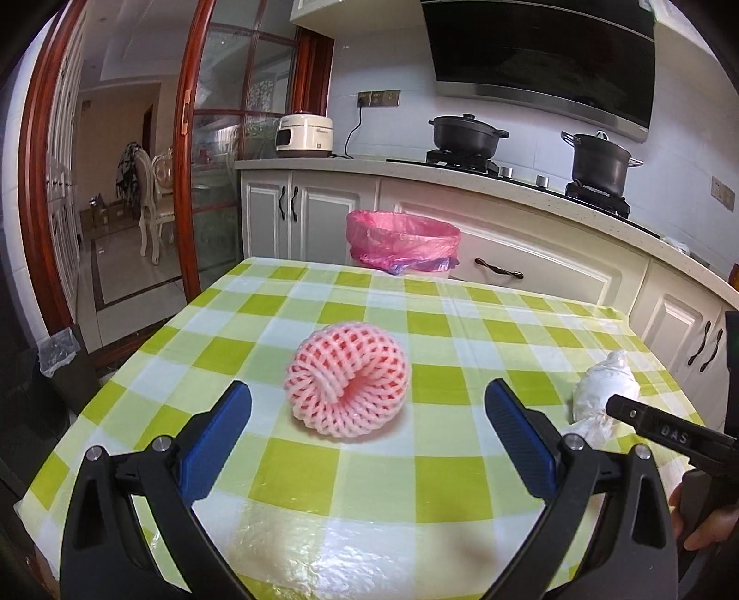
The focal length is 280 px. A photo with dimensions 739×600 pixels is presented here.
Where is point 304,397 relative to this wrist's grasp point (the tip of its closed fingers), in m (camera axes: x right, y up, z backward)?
(-0.045, -0.030, -0.058)

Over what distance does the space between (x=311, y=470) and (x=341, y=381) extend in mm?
71

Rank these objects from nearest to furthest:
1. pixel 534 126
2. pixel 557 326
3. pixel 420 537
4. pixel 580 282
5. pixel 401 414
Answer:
pixel 420 537, pixel 401 414, pixel 557 326, pixel 580 282, pixel 534 126

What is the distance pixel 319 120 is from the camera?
113.5 centimetres

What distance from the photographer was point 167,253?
218.1cm

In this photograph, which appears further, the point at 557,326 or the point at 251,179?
the point at 251,179

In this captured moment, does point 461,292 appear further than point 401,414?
Yes

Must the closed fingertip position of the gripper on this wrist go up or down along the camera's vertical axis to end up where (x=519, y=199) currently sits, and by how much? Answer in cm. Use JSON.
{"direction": "up", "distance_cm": 26.3}

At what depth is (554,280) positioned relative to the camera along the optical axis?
0.56 metres

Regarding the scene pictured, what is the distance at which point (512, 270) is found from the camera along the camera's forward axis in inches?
24.53

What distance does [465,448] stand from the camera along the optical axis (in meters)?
0.20

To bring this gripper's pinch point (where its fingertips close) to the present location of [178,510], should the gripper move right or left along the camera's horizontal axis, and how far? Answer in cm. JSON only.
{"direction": "left", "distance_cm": 4.3}

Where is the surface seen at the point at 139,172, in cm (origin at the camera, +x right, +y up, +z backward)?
(-188.4, 108.7, -159.1)

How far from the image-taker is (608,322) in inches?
16.83

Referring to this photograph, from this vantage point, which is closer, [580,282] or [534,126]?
[580,282]

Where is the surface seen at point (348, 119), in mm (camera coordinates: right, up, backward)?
(-109, 1017, -1335)

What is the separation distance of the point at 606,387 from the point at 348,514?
0.24 meters

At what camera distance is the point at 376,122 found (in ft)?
4.12

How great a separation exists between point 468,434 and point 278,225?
105.8 cm

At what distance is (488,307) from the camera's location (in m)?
0.43

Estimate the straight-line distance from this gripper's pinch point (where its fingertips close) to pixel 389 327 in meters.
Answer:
0.23

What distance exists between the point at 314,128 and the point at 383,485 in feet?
4.50

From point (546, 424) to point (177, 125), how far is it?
1.46 m

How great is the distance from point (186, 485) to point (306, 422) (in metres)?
0.14

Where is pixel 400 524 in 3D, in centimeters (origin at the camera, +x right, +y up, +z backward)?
(2.1, -14.3, -14.4)

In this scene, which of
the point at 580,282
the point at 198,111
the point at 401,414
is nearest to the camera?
the point at 401,414
